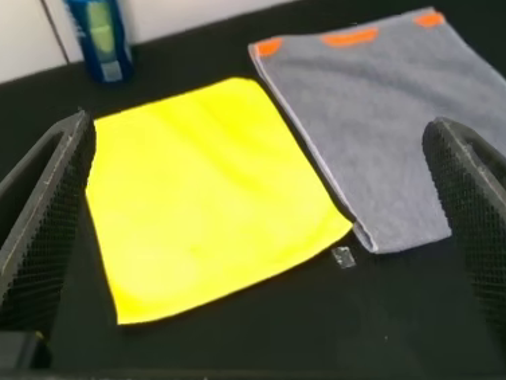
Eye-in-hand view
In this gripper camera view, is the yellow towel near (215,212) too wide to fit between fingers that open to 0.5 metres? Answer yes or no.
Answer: No.
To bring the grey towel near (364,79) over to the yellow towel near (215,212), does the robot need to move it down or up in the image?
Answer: down
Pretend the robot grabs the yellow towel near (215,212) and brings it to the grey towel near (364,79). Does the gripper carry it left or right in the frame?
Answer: right
